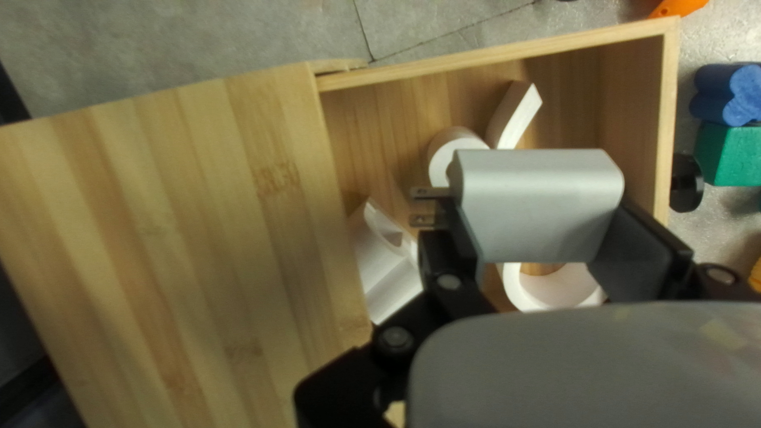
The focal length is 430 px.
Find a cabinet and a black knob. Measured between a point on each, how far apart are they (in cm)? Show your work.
Cabinet: at (182, 238), depth ≈ 21.1 cm
Black knob: at (686, 182), depth ≈ 21.1 cm
Offset across the image ≈ 25.1 cm
Depth offset = 21.1 − 21.1 = 0.0 cm
Total distance = √(offset across the image² + depth offset²) = √(25.1² + 0.0²) = 25.1 cm
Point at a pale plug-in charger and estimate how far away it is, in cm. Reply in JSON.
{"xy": [547, 187], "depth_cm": 13.4}
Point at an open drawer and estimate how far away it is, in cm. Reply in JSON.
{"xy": [508, 54], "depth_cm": 17.1}
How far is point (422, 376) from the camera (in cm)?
7.4
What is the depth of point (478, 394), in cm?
6.9
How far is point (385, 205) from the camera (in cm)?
26.9
